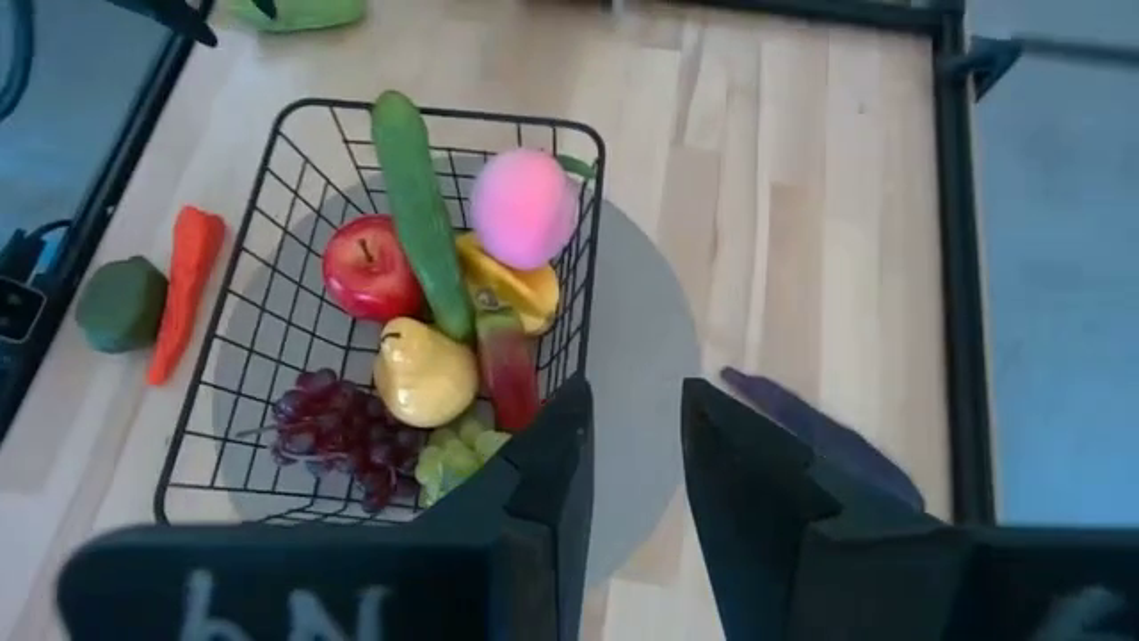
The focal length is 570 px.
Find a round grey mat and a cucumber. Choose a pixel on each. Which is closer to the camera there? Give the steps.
Round grey mat: at (650, 357), depth ≈ 45.8 cm
Cucumber: at (419, 203), depth ≈ 37.4 cm
Compare the depths: 37.4 < 45.8
Answer: cucumber
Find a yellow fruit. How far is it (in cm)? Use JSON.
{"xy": [424, 371], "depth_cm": 38.3}
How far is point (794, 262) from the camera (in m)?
0.487
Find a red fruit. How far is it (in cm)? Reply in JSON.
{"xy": [365, 264], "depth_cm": 40.7}
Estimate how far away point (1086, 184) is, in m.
1.527
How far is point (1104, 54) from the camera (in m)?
1.675
